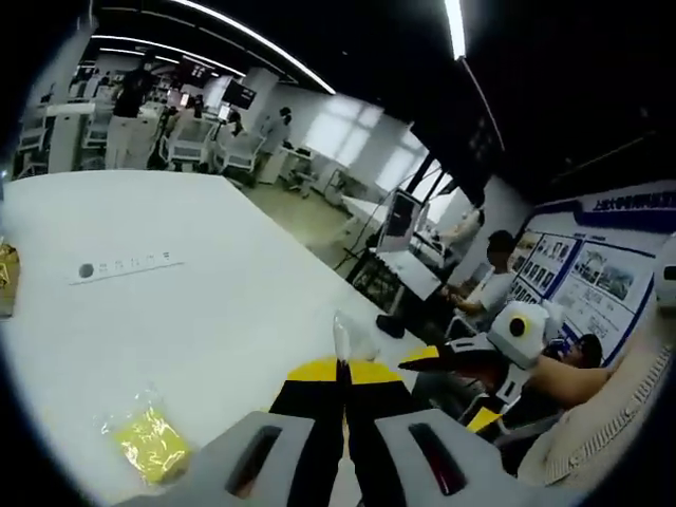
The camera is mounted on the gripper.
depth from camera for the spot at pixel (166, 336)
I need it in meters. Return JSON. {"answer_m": 0.263}
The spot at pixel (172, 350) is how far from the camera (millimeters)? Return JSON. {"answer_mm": 253}
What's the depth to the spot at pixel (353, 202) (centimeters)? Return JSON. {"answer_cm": 220.6}
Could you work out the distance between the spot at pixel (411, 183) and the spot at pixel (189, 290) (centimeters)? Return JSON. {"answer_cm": 85.9}
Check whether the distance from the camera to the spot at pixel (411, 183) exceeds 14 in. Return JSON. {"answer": true}
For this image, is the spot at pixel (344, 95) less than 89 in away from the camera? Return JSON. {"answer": false}
